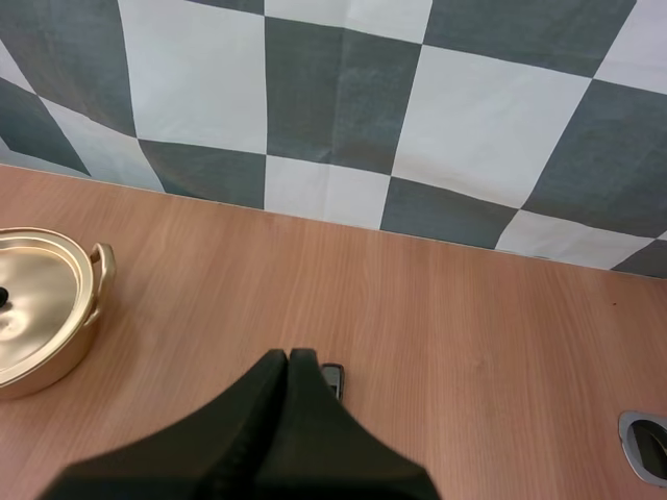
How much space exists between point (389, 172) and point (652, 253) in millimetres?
336

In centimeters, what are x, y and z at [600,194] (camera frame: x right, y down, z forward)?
(28.6, -6.5, 43.2)

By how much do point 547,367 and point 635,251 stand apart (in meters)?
0.188

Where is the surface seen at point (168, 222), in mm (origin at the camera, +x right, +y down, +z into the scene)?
(-215, -41, 515)

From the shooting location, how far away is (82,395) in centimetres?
38.5

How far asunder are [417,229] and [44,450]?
18.00 inches

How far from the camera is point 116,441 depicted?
36.5cm

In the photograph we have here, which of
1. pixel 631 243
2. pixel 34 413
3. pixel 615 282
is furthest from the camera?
pixel 615 282

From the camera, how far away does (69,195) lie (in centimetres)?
52.7

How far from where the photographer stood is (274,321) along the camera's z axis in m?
0.449

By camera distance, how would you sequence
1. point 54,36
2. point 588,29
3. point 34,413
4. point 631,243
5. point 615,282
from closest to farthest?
point 588,29 → point 34,413 → point 54,36 → point 631,243 → point 615,282

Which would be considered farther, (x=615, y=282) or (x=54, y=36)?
(x=615, y=282)

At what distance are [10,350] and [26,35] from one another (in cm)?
34.5

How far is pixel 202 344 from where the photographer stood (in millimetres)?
426

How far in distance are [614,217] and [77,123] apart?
670 millimetres

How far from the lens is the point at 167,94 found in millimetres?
457

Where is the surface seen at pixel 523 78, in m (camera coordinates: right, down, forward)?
(0.175, -0.164, 0.373)

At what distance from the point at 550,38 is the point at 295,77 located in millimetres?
242

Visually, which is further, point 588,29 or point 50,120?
point 50,120

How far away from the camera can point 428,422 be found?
40.1cm

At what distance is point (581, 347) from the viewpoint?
46.4 centimetres

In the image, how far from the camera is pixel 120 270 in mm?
469

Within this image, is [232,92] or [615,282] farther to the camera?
[615,282]
